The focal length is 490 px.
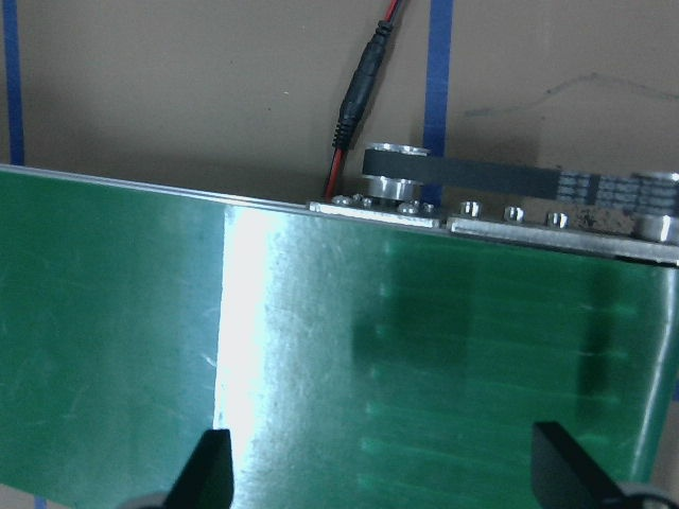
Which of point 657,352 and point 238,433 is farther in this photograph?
point 238,433

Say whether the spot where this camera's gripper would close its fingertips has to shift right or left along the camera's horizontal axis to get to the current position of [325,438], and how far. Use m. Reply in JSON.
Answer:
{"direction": "left", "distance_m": 0.019}

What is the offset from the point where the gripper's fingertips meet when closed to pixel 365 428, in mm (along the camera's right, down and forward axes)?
(-4, 6, 23)

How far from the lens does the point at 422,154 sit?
19.2 centimetres

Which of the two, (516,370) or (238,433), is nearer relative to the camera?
(516,370)

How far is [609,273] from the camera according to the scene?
0.503 ft

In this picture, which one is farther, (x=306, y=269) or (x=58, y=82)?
(x=58, y=82)

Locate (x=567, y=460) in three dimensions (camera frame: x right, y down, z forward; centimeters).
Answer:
(5.5, 5.2, 12.2)

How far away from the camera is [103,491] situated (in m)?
0.22

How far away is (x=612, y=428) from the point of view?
0.525ft

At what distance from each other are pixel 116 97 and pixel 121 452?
0.18 m

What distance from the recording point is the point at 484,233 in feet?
0.53

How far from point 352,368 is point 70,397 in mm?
131

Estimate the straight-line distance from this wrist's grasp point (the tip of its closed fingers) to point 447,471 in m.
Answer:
0.04

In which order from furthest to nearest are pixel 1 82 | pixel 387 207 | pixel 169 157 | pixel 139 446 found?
1. pixel 1 82
2. pixel 169 157
3. pixel 139 446
4. pixel 387 207

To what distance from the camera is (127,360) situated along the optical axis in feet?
0.68

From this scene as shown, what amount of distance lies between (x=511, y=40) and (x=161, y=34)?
0.17 metres

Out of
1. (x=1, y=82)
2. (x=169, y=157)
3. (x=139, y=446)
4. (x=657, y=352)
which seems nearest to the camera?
(x=657, y=352)

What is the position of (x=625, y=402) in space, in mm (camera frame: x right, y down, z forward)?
(90, 49, 158)

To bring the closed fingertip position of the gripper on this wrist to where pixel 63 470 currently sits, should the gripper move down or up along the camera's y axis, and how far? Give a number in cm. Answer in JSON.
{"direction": "down", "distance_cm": 4.0}

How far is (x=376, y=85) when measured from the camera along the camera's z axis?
231mm

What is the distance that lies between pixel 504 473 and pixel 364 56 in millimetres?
181

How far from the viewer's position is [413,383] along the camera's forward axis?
0.18 m

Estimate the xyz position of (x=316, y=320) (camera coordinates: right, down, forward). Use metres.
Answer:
(-0.011, 0.026, 0.182)

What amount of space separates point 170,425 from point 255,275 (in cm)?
7.7

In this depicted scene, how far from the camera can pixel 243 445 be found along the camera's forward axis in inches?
7.74

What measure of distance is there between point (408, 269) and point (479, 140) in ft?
0.28
